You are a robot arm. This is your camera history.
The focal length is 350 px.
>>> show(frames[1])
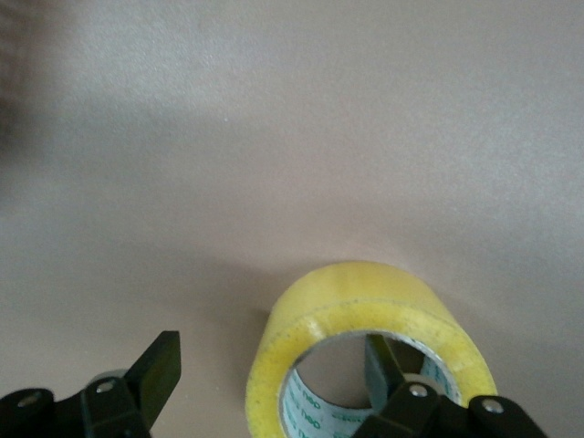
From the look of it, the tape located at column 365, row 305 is 139 mm from the camera.
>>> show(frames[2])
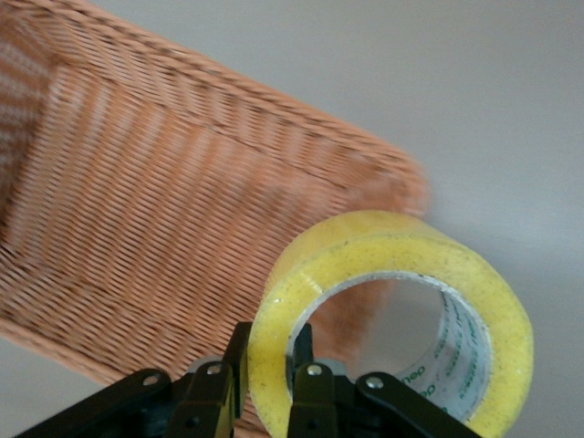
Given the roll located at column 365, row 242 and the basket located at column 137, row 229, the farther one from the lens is the basket.
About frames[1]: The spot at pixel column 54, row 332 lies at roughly 214 mm from the camera.
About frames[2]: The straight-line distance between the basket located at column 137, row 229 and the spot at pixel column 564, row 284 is 373 mm.
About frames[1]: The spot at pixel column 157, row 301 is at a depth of 204 mm.
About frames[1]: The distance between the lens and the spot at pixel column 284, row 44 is 171 mm.
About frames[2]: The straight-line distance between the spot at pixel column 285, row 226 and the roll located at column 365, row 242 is 180 mm.
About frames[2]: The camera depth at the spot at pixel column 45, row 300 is 290 mm.
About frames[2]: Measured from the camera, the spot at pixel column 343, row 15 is 286 mm away.
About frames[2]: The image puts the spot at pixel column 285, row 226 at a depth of 302 mm.
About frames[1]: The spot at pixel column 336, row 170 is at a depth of 181 mm.
